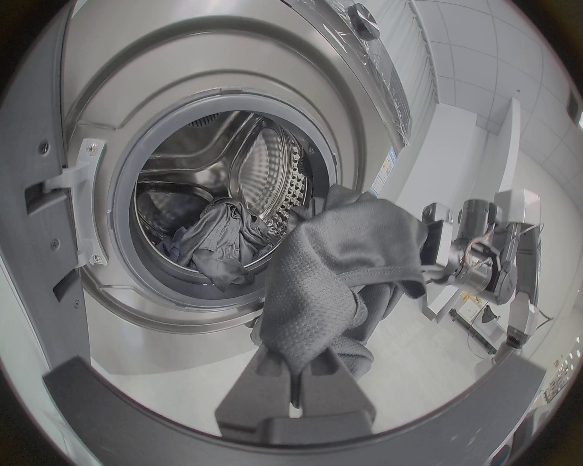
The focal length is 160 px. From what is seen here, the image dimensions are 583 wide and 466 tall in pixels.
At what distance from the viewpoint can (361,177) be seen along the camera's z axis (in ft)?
0.890

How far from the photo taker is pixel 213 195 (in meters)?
0.401

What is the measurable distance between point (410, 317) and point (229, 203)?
5.411ft

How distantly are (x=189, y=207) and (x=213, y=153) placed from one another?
16.7cm

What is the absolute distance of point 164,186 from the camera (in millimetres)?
329

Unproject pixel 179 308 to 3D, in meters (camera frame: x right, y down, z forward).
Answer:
(-0.171, 0.118, 0.196)

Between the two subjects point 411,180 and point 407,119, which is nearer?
point 407,119

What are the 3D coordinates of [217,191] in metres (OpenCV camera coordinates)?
(-0.200, -0.112, 0.401)

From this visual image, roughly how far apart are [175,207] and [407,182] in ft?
8.930

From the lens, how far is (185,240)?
0.309m

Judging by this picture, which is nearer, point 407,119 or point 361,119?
point 361,119

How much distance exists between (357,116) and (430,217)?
0.569ft

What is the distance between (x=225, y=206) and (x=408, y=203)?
99.90 inches

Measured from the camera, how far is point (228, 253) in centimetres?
35.0

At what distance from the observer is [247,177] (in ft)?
1.426

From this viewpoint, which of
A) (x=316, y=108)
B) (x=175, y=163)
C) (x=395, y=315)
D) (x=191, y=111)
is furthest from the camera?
(x=395, y=315)

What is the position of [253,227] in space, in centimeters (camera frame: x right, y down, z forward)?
(-9.1, -1.3, 38.3)

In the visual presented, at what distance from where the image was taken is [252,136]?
0.383 m

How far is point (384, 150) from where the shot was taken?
0.264 metres

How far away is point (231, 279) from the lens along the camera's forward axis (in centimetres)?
26.7

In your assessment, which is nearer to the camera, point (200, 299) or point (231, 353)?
point (200, 299)

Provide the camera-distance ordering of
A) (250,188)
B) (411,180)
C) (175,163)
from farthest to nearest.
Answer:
(411,180) > (250,188) > (175,163)

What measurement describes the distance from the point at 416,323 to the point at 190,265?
65.30 inches
